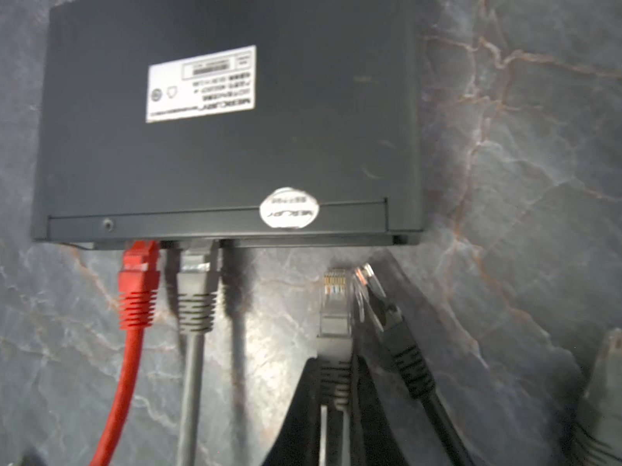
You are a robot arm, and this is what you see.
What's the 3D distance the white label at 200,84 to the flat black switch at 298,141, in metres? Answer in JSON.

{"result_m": 0.045}

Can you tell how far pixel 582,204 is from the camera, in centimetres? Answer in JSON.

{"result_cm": 8.1}

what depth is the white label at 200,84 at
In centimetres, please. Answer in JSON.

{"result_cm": 9.9}

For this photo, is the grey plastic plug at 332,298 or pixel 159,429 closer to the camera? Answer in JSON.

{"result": "grey plastic plug at 332,298"}

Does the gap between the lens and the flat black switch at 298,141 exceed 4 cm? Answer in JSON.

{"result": true}

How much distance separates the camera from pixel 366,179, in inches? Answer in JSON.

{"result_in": 3.1}

